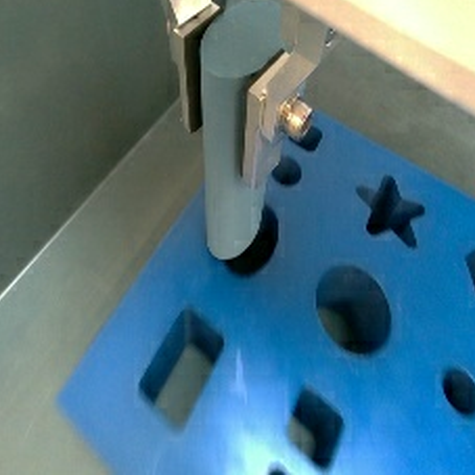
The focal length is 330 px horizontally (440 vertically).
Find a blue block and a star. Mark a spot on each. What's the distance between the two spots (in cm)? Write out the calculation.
Blue block: at (394, 388), depth ≈ 16.6 cm
Star: at (390, 212), depth ≈ 23.4 cm
Gap across the image ≈ 7.6 cm
Depth gap = 23.4 − 16.6 = 6.8 cm
Distance = √(gap across the image² + depth gap²) = √(7.6² + 6.8²) = 10.2 cm
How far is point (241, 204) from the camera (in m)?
0.160
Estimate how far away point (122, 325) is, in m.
0.178
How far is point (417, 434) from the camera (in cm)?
15.6
